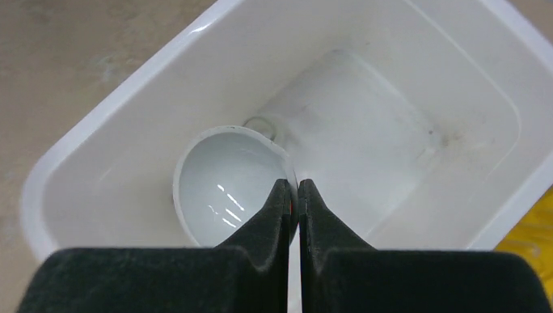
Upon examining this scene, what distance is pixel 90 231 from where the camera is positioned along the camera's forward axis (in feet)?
0.847

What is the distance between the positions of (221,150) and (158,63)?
3.79 inches

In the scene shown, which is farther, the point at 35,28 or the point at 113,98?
the point at 35,28

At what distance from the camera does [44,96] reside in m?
0.426

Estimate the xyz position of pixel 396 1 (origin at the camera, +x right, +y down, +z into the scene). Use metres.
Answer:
(0.101, -0.130, 0.282)

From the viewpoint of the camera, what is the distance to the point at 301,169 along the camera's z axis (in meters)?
0.390

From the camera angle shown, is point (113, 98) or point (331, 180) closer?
point (113, 98)

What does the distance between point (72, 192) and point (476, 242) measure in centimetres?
25.9

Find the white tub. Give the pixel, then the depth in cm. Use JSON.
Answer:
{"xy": [467, 47], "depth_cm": 25.5}

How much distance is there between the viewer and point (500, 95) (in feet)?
0.836

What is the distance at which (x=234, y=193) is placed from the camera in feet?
0.563

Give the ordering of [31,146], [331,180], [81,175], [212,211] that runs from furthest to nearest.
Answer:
[31,146] → [331,180] → [81,175] → [212,211]

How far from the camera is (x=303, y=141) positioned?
15.48 inches

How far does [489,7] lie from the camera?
21.9cm

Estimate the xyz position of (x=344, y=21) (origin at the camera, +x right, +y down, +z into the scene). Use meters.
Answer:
(0.068, -0.136, 0.343)

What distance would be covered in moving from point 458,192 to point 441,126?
0.102 metres

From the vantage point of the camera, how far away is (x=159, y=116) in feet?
0.852

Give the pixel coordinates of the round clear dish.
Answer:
(225, 184)

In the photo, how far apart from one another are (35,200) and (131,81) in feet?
0.309
